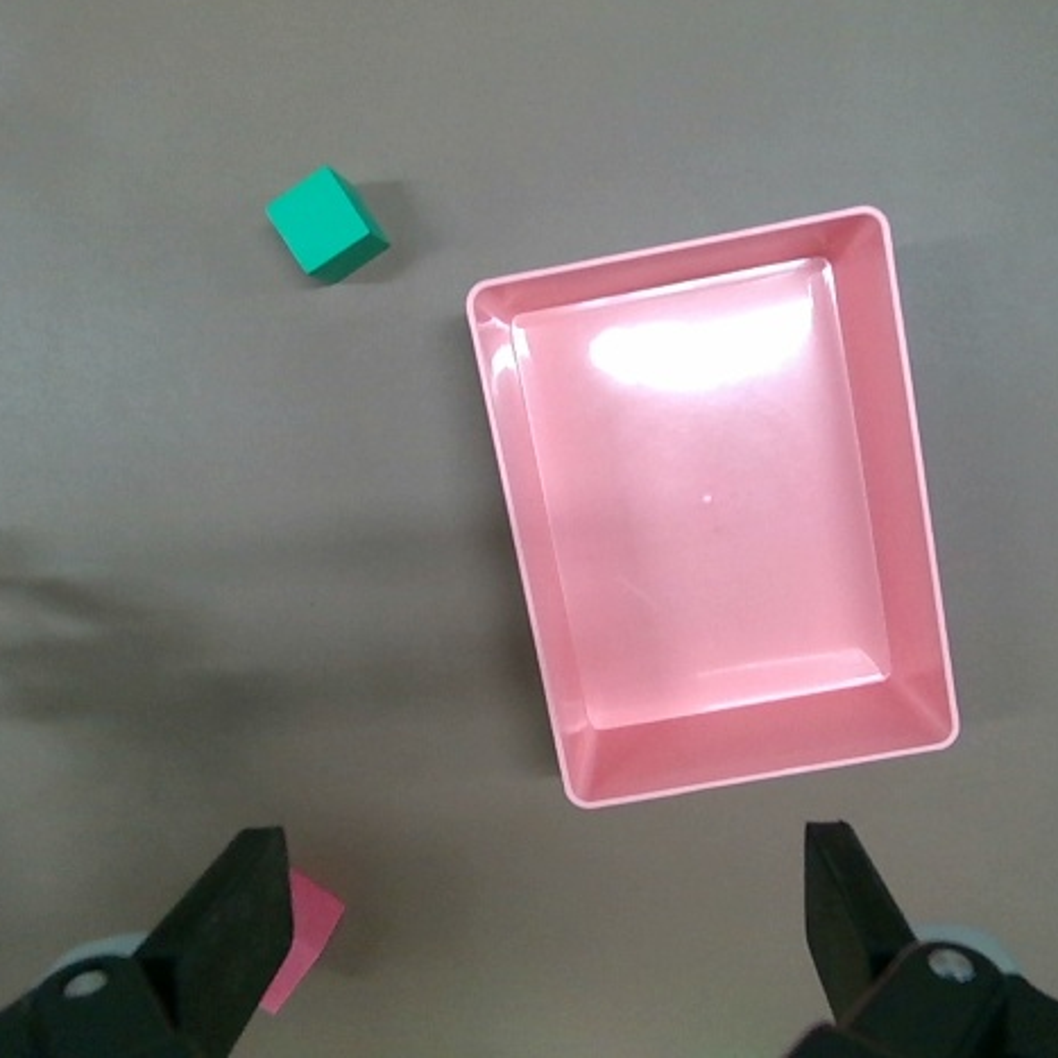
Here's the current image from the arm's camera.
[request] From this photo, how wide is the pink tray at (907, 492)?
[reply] It's about 0.248 m across.
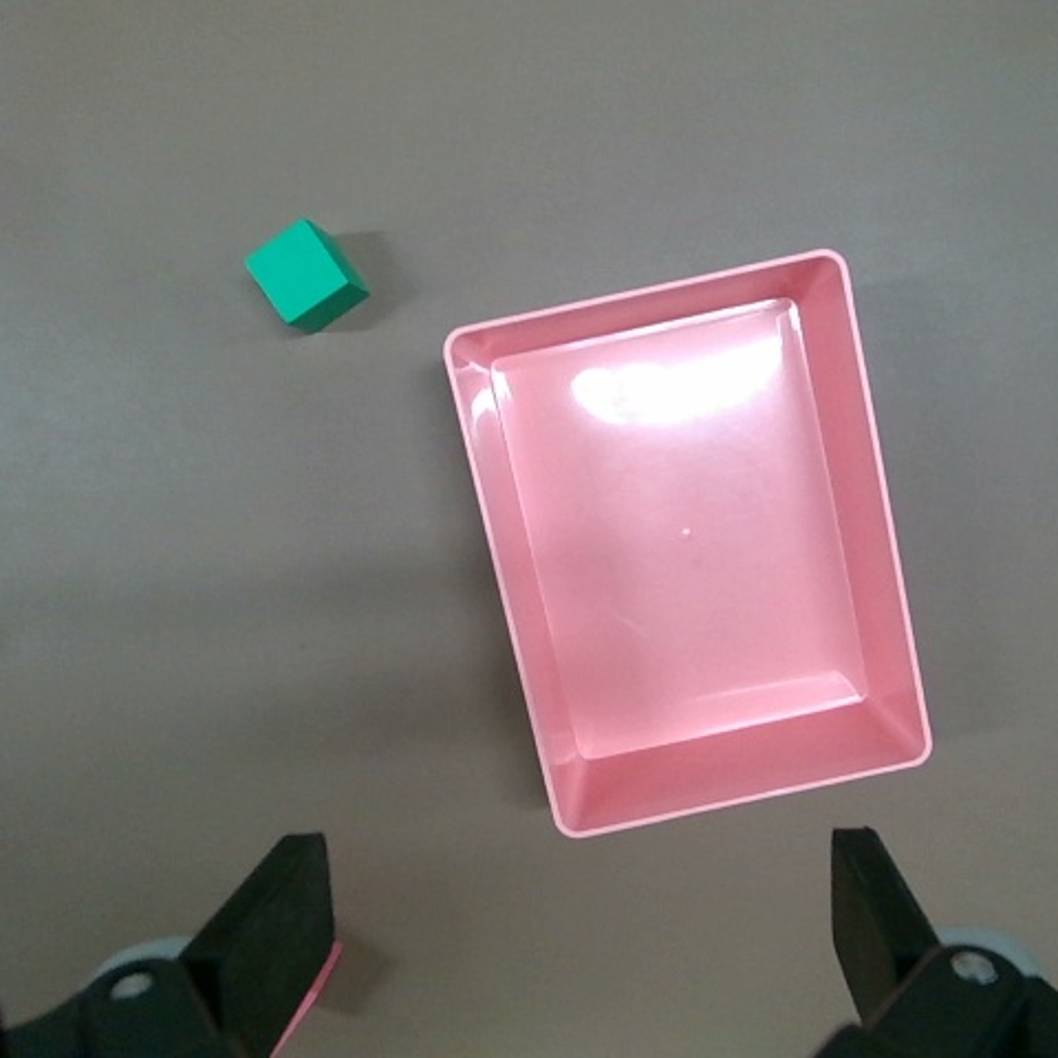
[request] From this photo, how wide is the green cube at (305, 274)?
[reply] It's about 0.057 m across.
